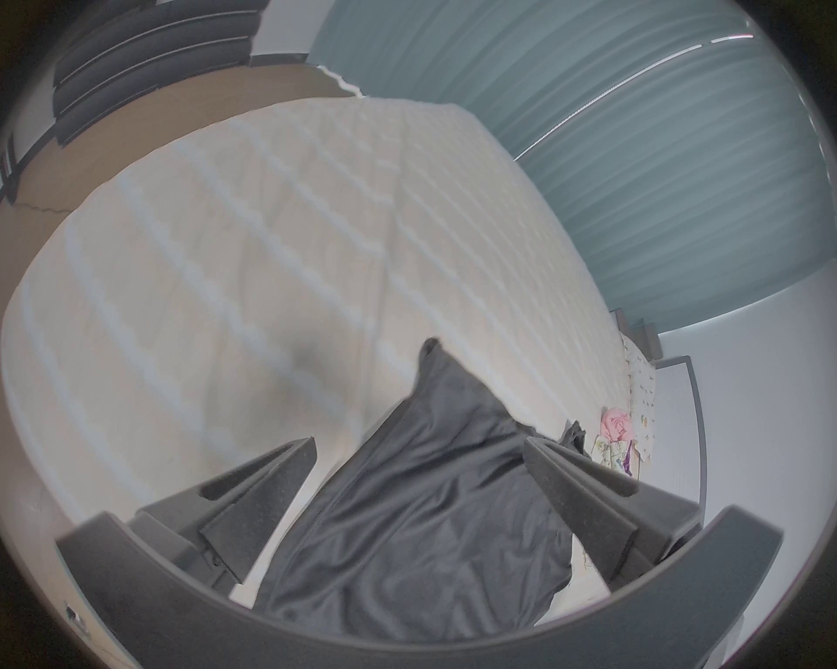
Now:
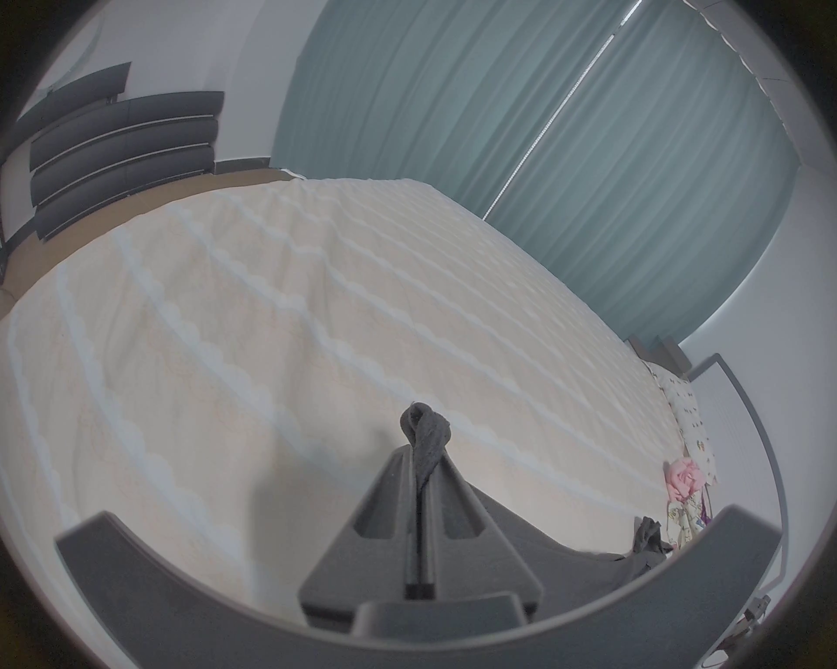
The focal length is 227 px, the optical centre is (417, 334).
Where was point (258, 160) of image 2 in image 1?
[295, 56]
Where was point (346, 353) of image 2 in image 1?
[414, 235]
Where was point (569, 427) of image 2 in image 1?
[533, 328]
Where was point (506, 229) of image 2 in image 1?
[533, 175]
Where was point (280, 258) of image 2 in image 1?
[370, 167]
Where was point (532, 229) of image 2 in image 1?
[558, 182]
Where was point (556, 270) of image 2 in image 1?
[569, 227]
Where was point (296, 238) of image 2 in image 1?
[378, 154]
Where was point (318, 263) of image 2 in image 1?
[395, 175]
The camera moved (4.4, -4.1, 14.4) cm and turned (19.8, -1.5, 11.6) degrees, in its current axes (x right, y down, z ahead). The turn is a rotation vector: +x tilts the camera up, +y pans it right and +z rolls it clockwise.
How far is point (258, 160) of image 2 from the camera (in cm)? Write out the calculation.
Match in image 1: (295, 56)
Lens distortion: too large to triangulate
Estimated depth ≈ 124.6 cm
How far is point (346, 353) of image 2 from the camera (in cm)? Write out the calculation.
Match in image 1: (414, 235)
Lens distortion: small
Without the rotation = (414, 235) rotated by (-19.8, 1.5, -11.6) degrees = (409, 320)
Disparity in x = 409 - 346 = 63 px
Pixels from centre = 409 - 417 = -8 px
Depth = (focal length * move right - pixels from centre * move ahead) / disparity = (227 * 4.4 - (-8) * 14.4) / 63 = (998.8 - (-115.2)) / 63 = 1114 / 63 = 17.7 cm
